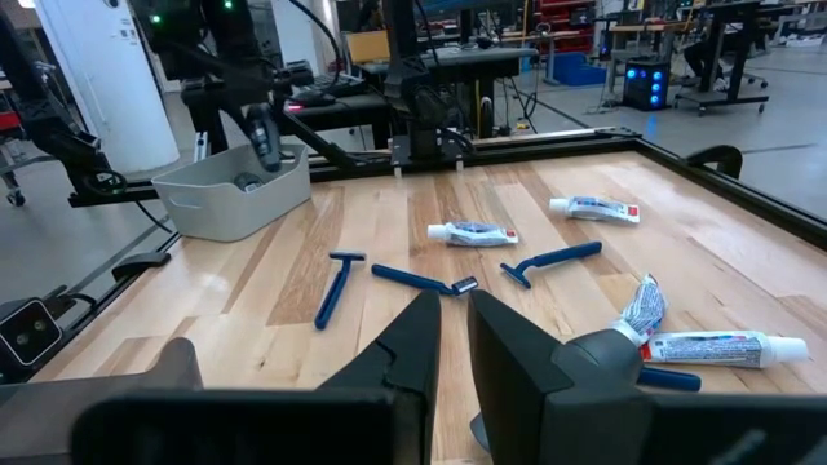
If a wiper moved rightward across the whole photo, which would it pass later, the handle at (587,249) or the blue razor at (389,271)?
the handle

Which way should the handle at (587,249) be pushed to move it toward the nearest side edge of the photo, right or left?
right

